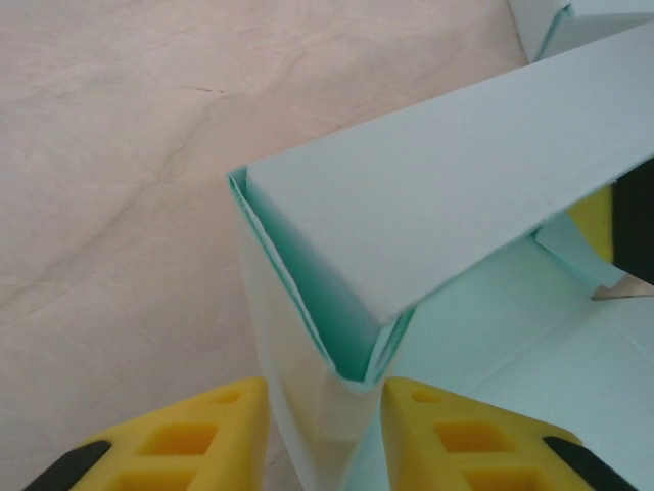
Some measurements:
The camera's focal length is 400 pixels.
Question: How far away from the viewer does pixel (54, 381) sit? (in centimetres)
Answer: Approximately 17.8 cm.

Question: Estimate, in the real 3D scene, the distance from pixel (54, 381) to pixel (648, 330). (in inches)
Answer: I'd say 10.4 in.

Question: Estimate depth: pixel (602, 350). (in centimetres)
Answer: Approximately 17.0 cm.

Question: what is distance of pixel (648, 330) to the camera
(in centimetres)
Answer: 17.5 cm.

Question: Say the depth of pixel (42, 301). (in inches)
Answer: Maybe 7.6 in.

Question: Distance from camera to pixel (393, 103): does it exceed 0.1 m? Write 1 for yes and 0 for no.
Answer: 1

